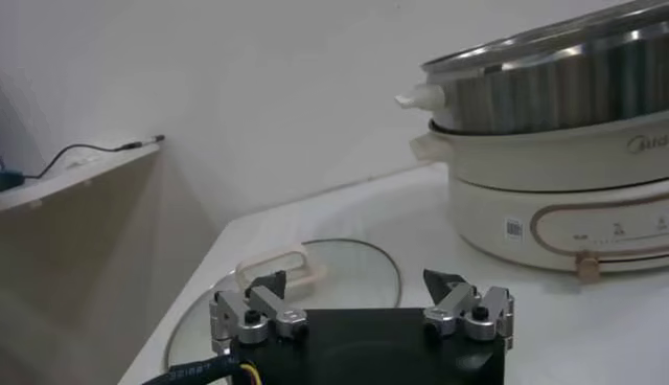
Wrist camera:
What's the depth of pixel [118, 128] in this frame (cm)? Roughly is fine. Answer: about 73 cm
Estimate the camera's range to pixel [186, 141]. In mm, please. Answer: about 740 mm
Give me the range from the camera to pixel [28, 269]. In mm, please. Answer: about 837 mm
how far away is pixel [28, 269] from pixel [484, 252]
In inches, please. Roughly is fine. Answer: about 41 in
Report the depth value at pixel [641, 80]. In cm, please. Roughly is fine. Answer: about 24 cm
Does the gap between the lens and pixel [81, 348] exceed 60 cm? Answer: yes
